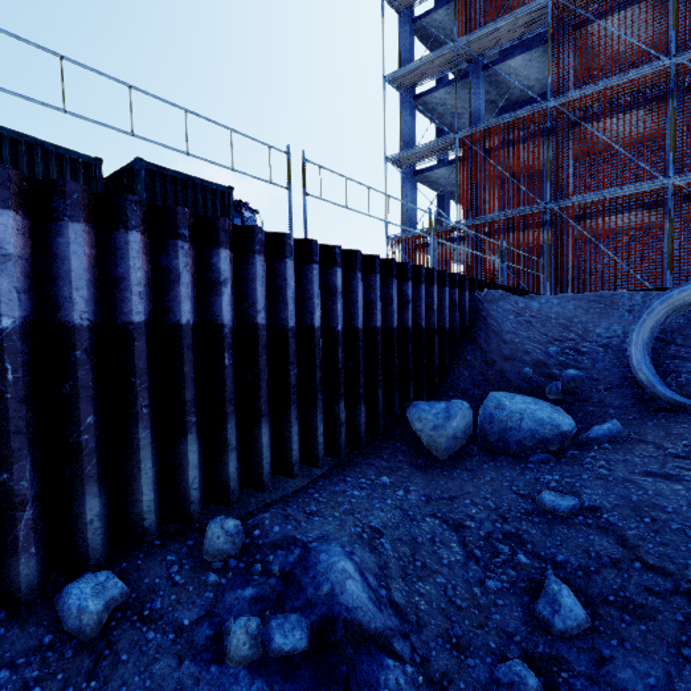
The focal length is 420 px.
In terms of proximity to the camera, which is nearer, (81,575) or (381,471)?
(81,575)

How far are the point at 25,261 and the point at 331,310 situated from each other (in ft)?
12.3

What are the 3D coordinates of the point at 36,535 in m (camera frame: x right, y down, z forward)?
(-2.62, 1.63, 3.64)

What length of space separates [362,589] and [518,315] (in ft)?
26.9

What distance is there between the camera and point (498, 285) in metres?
11.4

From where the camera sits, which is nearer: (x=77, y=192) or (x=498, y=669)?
(x=498, y=669)

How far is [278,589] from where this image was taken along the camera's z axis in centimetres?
390

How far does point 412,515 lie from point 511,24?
21595 mm

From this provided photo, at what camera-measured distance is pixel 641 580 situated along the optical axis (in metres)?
4.08

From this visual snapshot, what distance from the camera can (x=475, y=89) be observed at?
21.1 meters

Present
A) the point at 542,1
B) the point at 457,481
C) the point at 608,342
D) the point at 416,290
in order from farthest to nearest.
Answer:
the point at 542,1, the point at 608,342, the point at 416,290, the point at 457,481

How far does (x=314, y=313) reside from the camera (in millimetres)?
6144

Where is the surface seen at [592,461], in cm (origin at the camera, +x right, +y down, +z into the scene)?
(351, 166, 578)

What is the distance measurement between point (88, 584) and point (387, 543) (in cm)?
289

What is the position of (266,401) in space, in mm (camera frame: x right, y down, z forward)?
(-1000, 742, 5467)

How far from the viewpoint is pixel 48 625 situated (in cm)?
341

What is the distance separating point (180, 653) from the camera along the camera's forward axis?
10.9 ft

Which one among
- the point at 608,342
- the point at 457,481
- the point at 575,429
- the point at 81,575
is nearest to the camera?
the point at 81,575

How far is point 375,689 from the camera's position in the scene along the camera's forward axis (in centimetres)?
334

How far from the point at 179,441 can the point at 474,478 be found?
4.01 metres

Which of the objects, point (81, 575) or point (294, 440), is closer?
point (81, 575)

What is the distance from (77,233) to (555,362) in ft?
28.5

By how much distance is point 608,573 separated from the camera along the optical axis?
4.23 meters
